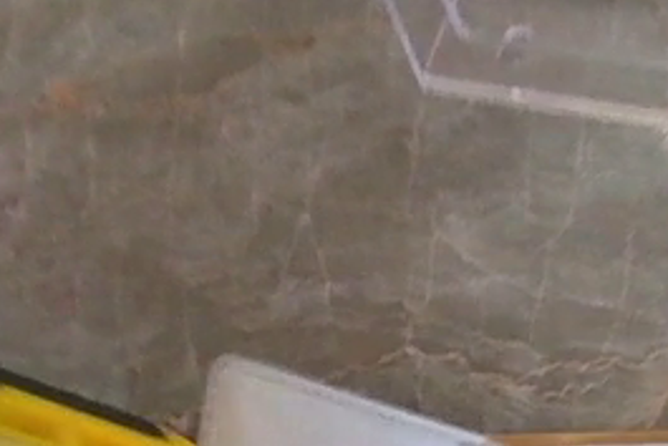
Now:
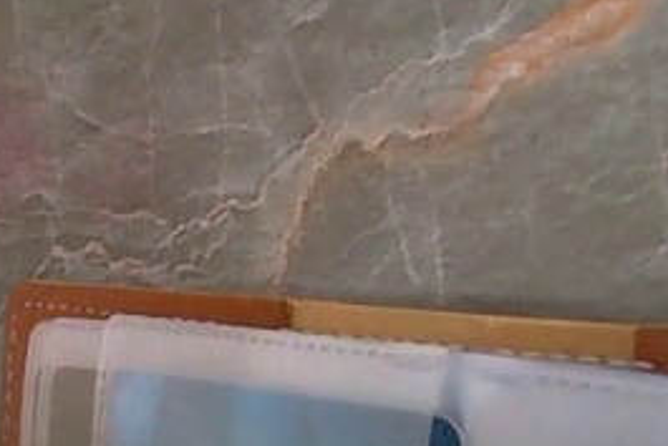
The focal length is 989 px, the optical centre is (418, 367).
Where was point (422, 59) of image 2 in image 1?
out of view
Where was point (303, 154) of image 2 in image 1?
out of view
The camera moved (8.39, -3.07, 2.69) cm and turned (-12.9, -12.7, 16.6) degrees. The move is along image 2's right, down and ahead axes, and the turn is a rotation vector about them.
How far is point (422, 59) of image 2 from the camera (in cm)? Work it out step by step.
In image 1: out of view, so can't triangulate
Depth ≈ 10.4 cm
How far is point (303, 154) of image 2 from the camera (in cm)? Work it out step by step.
In image 1: out of view, so can't triangulate
Depth ≈ 11.5 cm
